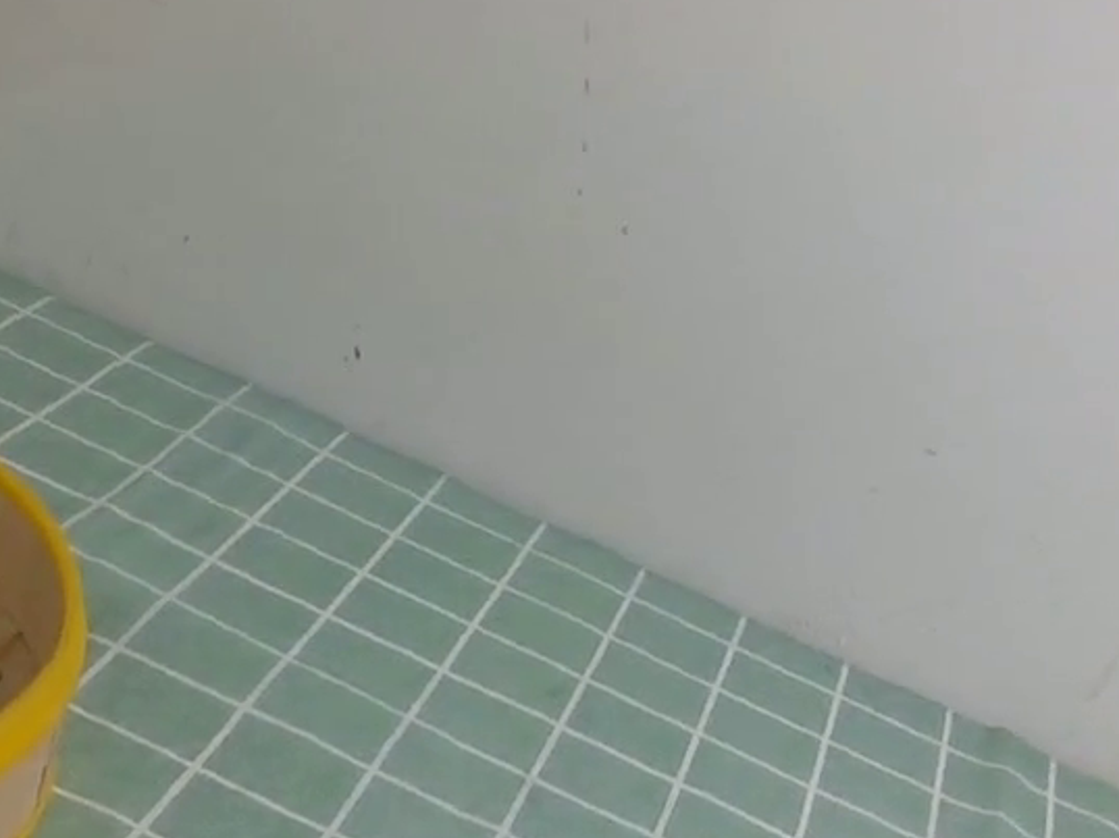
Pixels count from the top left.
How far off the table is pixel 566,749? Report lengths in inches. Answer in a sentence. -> Its height is 0.0 inches.
